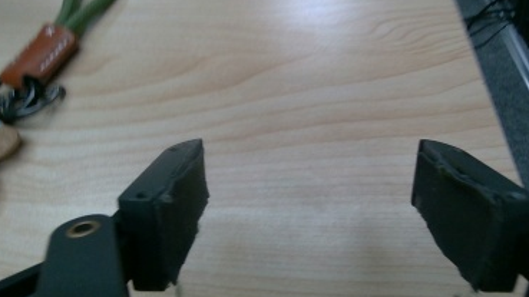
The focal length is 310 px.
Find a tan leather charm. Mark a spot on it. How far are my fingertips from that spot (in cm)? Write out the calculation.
Where the fingertips would meet: pixel (309, 159), depth ≈ 11.2 cm
Tan leather charm: pixel (49, 50), depth ≈ 16.1 cm
Ahead = object depth - fingertip depth = 16.1 - 11.2 = 4.9 cm
Right of the fingertips ≈ -13.1 cm
Down from the fingertips ≈ -5.4 cm
Distance = √(ahead² + right² + down²) = √(4.9² + (-13.1)² + (-5.4)²) = 15.0 cm
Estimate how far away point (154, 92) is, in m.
0.160
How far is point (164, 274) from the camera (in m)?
0.070
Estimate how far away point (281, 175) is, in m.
0.137
